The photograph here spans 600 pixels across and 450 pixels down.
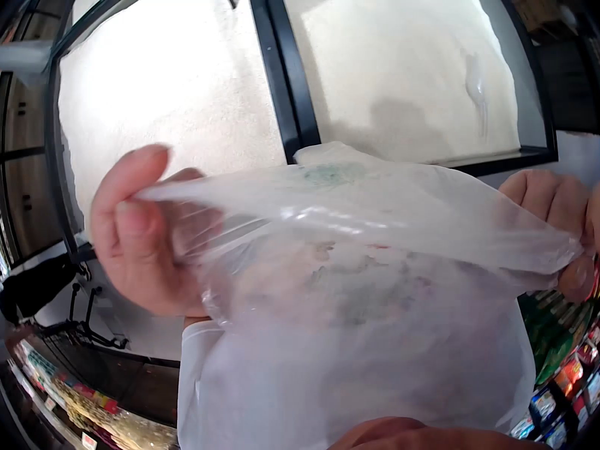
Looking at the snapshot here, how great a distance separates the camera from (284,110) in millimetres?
355

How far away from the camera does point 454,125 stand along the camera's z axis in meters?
0.470

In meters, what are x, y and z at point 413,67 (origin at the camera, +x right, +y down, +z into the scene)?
(0.297, -0.409, 0.446)

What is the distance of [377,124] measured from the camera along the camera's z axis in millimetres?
479

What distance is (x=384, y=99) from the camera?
1.520ft

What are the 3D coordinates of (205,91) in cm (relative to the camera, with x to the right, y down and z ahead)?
(-22.2, -31.1, 44.3)

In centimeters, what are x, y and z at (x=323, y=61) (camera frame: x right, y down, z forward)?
(5.7, -38.7, 44.6)

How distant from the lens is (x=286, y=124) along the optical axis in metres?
0.363

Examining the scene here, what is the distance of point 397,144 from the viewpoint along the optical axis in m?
0.492

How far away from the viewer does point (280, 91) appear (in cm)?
34.3

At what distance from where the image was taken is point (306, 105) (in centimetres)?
35.3

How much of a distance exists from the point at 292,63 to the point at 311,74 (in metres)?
0.158

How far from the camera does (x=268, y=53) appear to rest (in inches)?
12.65

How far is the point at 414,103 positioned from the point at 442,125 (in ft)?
0.310
